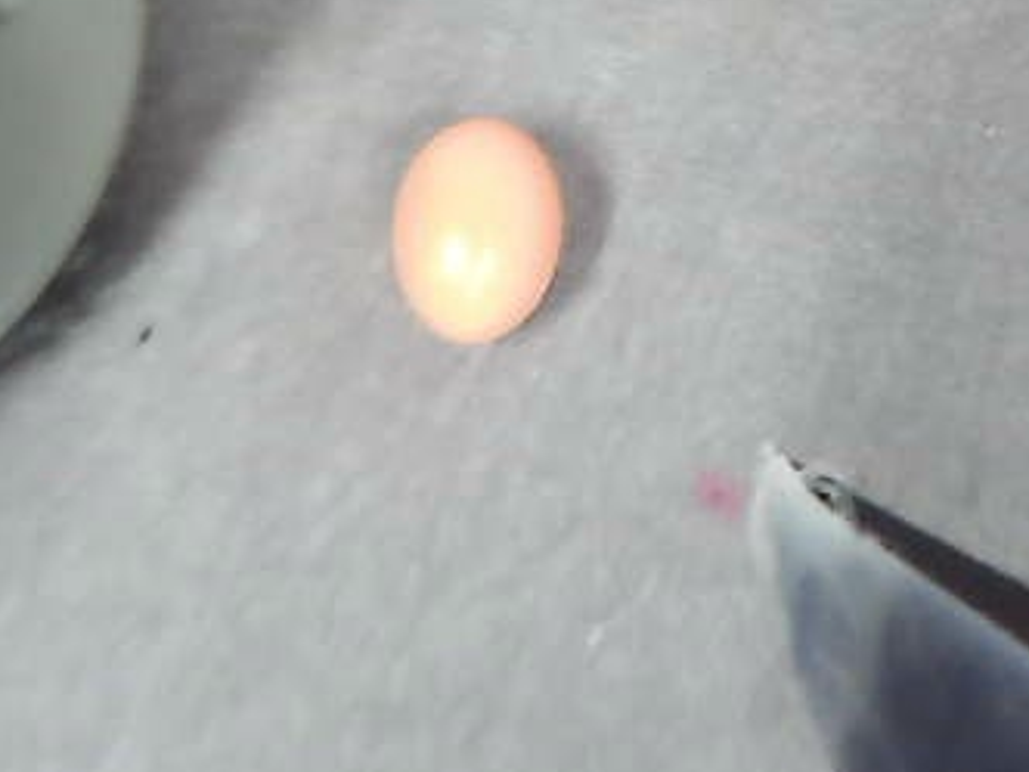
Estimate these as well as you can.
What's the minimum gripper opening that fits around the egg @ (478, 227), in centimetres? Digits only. 4.3
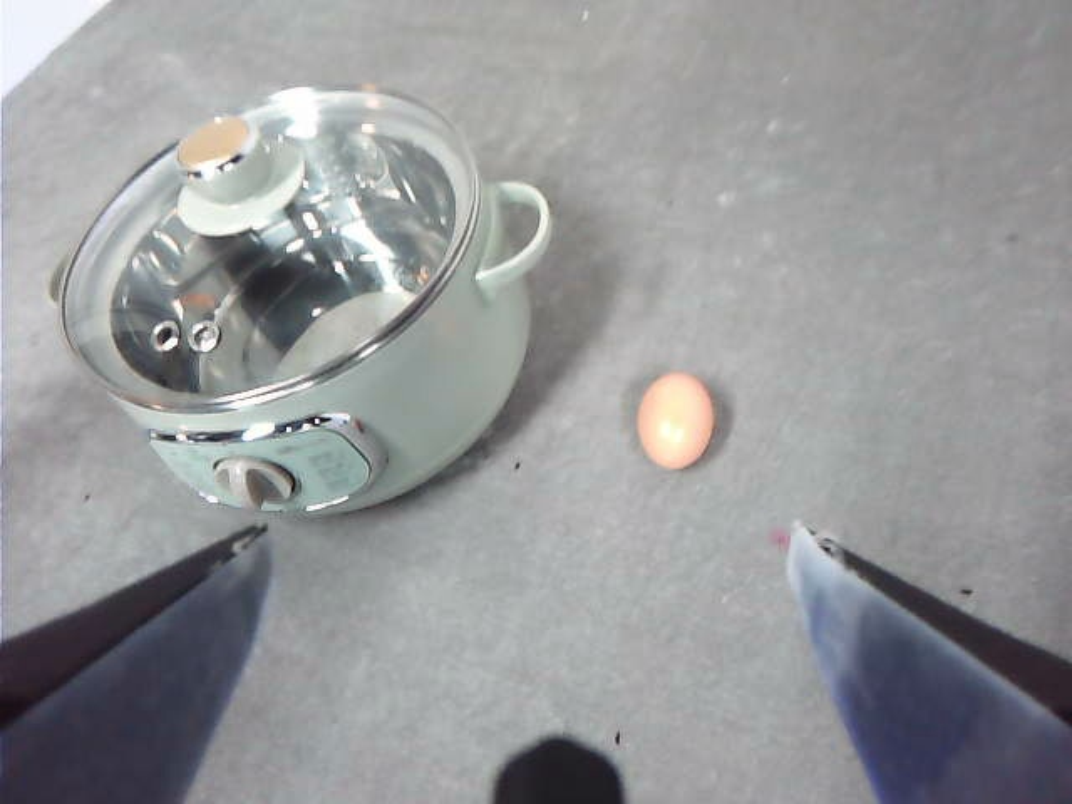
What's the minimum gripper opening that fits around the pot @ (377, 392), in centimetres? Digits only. 25.6
